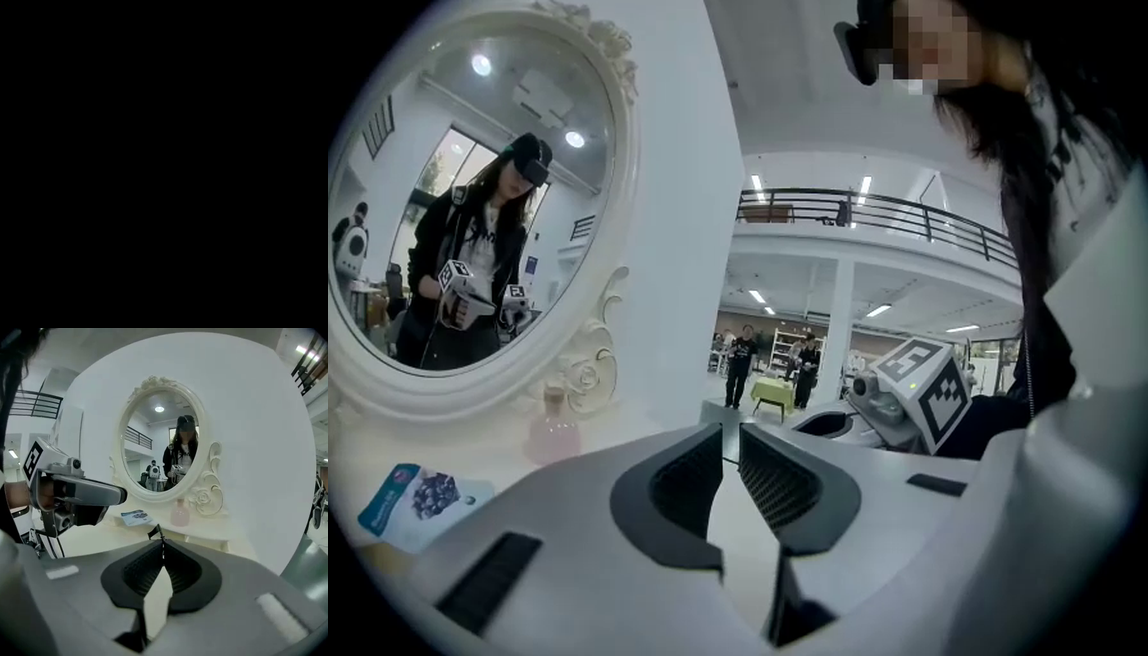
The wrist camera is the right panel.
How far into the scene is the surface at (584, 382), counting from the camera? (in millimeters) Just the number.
285
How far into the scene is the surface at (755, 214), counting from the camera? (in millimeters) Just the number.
2895
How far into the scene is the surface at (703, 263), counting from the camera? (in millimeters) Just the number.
685
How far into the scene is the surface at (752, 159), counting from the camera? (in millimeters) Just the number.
3605
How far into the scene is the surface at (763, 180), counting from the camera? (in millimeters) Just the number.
4038
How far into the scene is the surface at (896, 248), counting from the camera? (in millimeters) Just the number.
1962
